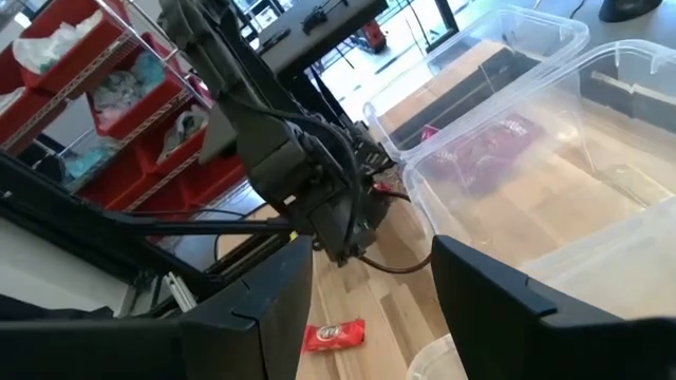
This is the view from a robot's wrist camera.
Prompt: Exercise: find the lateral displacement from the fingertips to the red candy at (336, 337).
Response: Something like 0.023 meters left.

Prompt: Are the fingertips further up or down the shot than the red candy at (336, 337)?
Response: The fingertips are further up in the shot.

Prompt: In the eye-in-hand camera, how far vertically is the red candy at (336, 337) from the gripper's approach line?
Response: 0.299 meters down relative to the gripper axis.

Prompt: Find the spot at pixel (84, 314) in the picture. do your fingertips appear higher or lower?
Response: The fingertips are higher in the picture.

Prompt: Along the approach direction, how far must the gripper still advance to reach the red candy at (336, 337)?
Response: About 0.274 meters, forward only.

